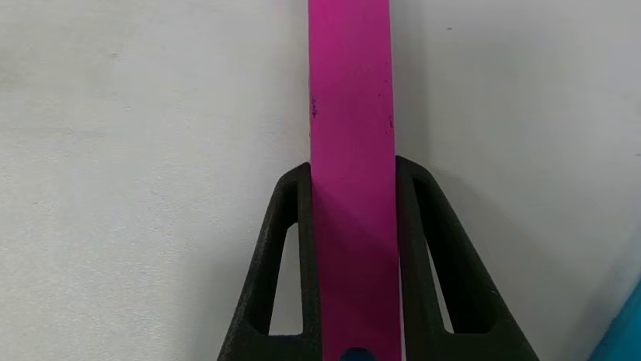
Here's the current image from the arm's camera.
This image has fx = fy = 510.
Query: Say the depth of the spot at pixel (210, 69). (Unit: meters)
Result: 0.134
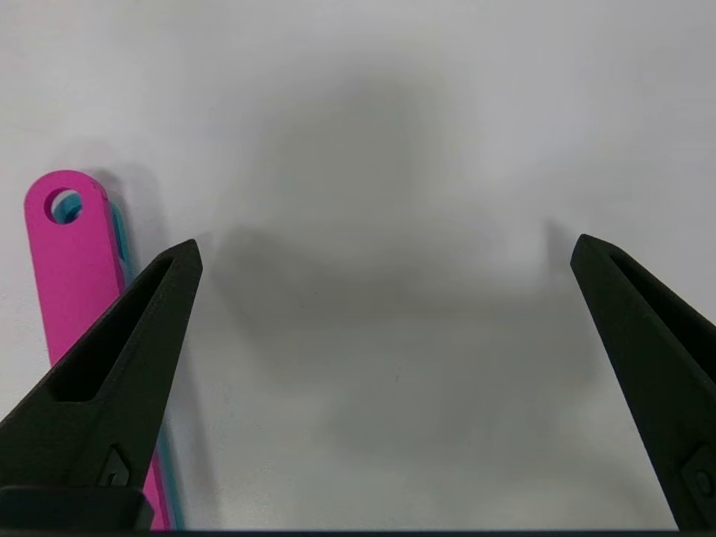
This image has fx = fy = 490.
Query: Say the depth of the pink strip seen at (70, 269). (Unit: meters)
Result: 0.121
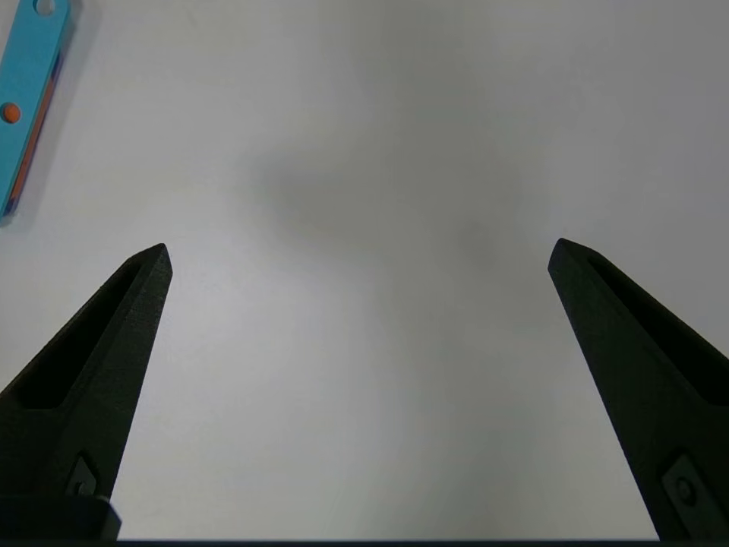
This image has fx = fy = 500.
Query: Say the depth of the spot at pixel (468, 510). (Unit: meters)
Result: 0.291
